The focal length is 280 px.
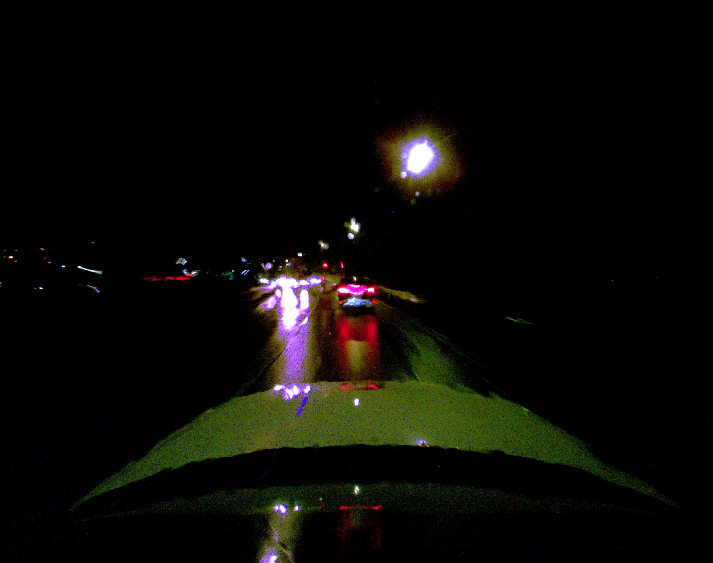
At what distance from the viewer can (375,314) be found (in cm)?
1160

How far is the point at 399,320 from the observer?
9.74m

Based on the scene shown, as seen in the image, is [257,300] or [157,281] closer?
[257,300]

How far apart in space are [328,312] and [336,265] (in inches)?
758

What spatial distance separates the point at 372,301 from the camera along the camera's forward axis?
38.2 feet

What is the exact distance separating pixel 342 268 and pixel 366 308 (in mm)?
19516

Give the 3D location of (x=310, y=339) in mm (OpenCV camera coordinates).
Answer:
(-1194, 1473, 7201)

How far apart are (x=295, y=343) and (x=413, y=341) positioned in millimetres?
2807

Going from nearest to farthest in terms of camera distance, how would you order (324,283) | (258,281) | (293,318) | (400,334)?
(400,334), (293,318), (324,283), (258,281)

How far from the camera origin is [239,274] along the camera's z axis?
35385 millimetres

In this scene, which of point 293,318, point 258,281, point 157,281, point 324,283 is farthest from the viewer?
point 258,281

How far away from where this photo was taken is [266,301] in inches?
776

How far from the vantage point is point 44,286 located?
11525mm

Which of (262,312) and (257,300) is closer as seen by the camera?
(262,312)

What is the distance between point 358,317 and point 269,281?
2381 cm

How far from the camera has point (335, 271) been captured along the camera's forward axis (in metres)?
30.5

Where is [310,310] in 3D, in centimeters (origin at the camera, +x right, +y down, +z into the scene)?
(-220, 137, 1327)

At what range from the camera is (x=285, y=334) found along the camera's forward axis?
769 centimetres

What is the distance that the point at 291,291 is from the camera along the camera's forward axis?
34252mm

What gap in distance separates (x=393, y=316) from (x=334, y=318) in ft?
7.66

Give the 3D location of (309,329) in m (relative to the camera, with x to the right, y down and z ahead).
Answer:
(-1.44, 1.44, 8.47)

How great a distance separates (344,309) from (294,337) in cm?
431
